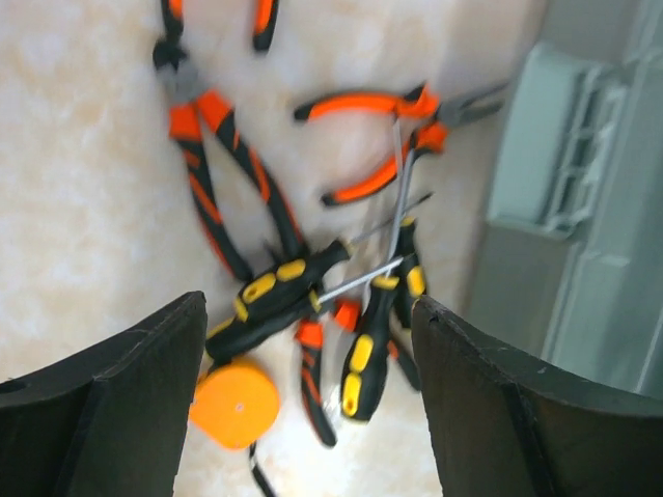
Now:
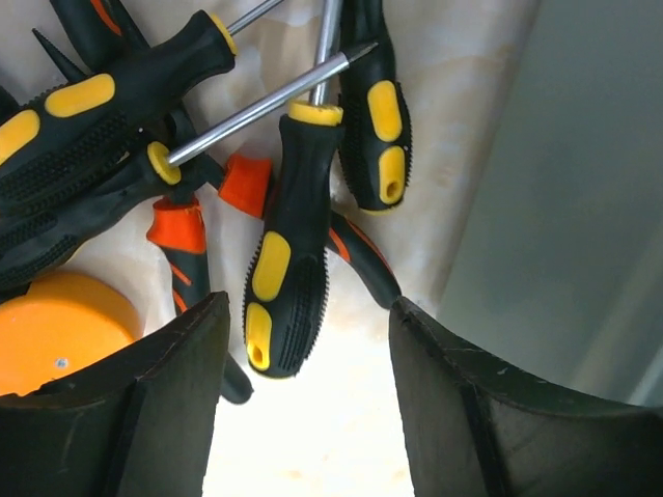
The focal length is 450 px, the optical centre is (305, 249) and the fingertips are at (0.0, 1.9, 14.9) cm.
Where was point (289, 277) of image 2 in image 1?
[371, 359]
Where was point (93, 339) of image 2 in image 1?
[258, 394]
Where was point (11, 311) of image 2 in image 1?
[221, 373]
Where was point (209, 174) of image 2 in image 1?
[328, 310]
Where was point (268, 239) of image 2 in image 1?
[361, 337]
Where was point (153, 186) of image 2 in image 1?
[309, 311]
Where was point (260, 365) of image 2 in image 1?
[350, 412]
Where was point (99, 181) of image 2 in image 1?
[288, 306]
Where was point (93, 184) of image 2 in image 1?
[285, 307]
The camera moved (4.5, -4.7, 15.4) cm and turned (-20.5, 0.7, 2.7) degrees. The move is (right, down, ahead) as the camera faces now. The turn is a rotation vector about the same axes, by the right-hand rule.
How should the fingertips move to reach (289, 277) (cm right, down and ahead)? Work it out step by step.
Same point in image 1: (371, 359)
Lens distortion: small
With the camera's turn undone = (371, 359) rotated by (20.5, -0.7, -2.7) degrees = (365, 193)
Parallax in y = 193 - 277 = -84 px
Pixels from centre = 193 - 249 = -56 px
Depth = (focal length * move down - pixels from centre * move ahead) / parallax = (450 * (-4.7) - (-56) * 15.4) / (-84) = (-2115 - (-862.4)) / (-84) = -1252.6 / (-84) = 14.9 cm
Right of the camera = (x - centre x) * depth / focal length = (289 - 305) * 14.9 / 450 = -0.5 cm
Down from the camera = (y - centre y) * depth / focal length = (277 - 249) * 14.9 / 450 = 0.9 cm
Offset = (right, down, depth) - fingertips = (-0.5, 0.9, 14.9) - (0.0, 1.9, 14.9) = (-0.5, -1.0, 0.0) cm
Between the fingers? maybe
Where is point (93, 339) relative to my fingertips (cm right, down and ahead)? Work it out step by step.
Same point in image 1: (258, 394)
Lens distortion: small
With the camera's turn undone = (258, 394) rotated by (20.5, -0.7, -2.7) degrees = (258, 230)
Parallax in x = 258 - 93 = 165 px
Pixels from centre = 258 - 305 = -47 px
Depth = (focal length * move right - pixels from centre * move ahead) / parallax = (450 * 4.5 - (-47) * 15.4) / 165 = (2025 - (-723.8)) / 165 = 2748.8 / 165 = 16.7 cm
Right of the camera = (x - centre x) * depth / focal length = (93 - 305) * 16.7 / 450 = -7.9 cm
Down from the camera = (y - centre y) * depth / focal length = (339 - 249) * 16.7 / 450 = 3.3 cm
Offset = (right, down, depth) - fingertips = (-7.9, 3.3, 16.7) - (0.0, 1.9, 14.9) = (-7.9, 1.4, 1.8) cm
Between the fingers? no
